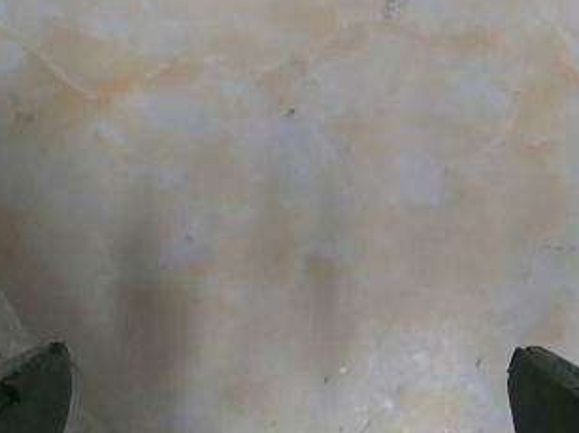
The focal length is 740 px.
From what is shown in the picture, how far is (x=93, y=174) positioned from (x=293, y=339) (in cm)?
8.6

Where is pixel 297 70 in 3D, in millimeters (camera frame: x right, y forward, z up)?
(3, 251, 49)

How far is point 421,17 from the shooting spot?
0.26 m

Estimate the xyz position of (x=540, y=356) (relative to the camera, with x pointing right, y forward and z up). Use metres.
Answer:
(0.046, 0.132, -0.026)

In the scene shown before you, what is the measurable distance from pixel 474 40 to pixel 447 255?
74mm

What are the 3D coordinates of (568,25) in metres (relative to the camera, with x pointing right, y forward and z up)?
(0.097, 0.259, 0.067)

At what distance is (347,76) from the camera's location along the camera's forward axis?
25.2 centimetres

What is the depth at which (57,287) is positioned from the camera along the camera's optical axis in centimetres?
24.3

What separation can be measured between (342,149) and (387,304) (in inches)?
2.15

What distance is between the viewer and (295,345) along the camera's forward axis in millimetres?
248

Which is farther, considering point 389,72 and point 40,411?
point 389,72

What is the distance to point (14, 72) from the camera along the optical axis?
244 mm

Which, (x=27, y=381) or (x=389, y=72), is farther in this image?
(x=389, y=72)

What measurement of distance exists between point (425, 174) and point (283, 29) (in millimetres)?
68

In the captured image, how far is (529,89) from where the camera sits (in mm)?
257

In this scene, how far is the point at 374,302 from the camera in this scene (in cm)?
25.0

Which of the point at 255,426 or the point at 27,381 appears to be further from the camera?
the point at 255,426

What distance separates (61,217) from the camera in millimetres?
243

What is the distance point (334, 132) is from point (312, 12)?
0.04m

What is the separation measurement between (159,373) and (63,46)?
0.11 metres

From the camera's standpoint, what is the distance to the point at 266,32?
250 millimetres
